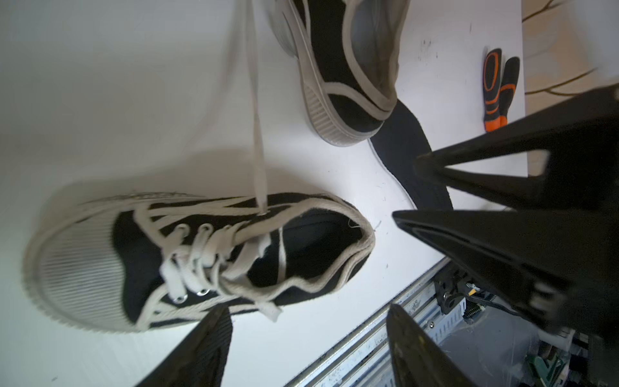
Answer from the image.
> Could you tell me how far apart the spot at pixel (170, 38) and the spot at pixel (416, 311) really are, in cm?
~42.7 cm
> The spot at pixel (146, 58) closer than 9 cm to the lens? True or false?
false
> What's the depth to the spot at pixel (416, 311), in cm?
~33.4 cm
> Measure the straight-line distance from the spot at pixel (460, 91) to the spot at pixel (234, 123). (in cm)
~34.5 cm
> So is the spot at pixel (423, 369) further from the camera than 10 cm, would you say? True or false?
false
> Distance of the spot at pixel (460, 91) from the lens, in cm?
~33.3 cm
